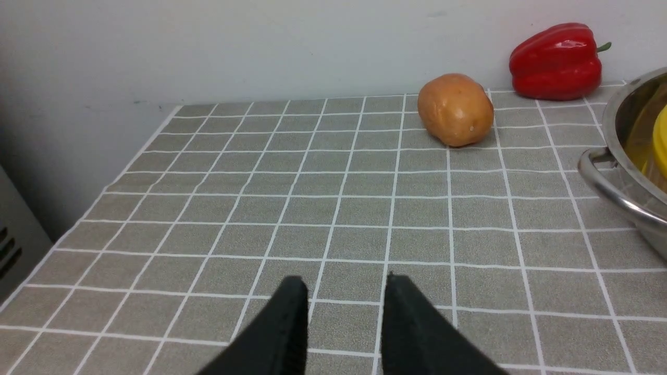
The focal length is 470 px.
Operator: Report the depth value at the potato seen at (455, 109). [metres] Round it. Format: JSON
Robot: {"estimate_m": 0.43}
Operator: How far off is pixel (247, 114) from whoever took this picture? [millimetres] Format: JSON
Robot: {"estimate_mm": 569}
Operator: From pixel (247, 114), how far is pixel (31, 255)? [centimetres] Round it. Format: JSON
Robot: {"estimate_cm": 35}
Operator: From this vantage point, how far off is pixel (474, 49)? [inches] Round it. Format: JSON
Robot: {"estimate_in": 21}
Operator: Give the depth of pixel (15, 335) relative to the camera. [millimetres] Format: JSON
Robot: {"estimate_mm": 330}
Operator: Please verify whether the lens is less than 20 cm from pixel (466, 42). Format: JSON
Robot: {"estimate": false}
